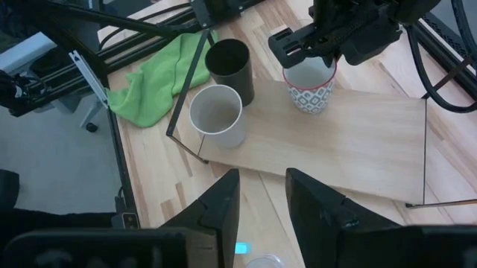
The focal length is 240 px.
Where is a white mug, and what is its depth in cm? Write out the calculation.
Location: (308, 77)
Opposite edges: (285, 80), (332, 88)
Span in the image = sqrt((332 - 285)^2 + (88 - 80)^2) = 48 px
True span: about 7.9 cm
Distance = focal length * true span / span in the image = 240 * 7.9 / 48 = 39.5 cm
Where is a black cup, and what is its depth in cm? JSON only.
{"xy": [227, 56], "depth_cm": 44.1}
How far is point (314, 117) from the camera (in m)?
0.475
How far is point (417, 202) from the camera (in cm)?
39.3
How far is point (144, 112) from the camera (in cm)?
59.8
